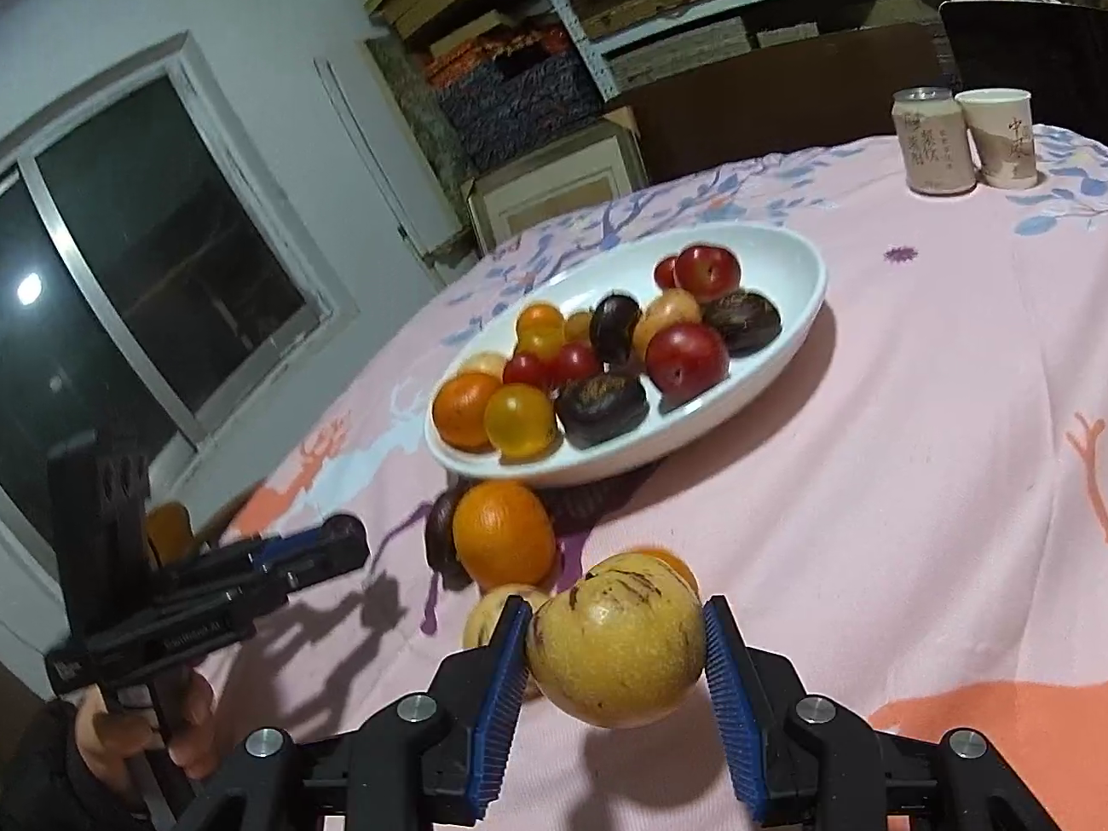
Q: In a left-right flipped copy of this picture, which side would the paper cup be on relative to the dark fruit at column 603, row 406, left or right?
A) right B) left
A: B
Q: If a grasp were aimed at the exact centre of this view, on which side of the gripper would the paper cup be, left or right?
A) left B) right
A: B
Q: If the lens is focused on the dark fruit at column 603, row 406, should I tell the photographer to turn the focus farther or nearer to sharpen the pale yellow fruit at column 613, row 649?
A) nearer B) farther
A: A
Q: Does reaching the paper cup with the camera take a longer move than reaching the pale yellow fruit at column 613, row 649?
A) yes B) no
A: A
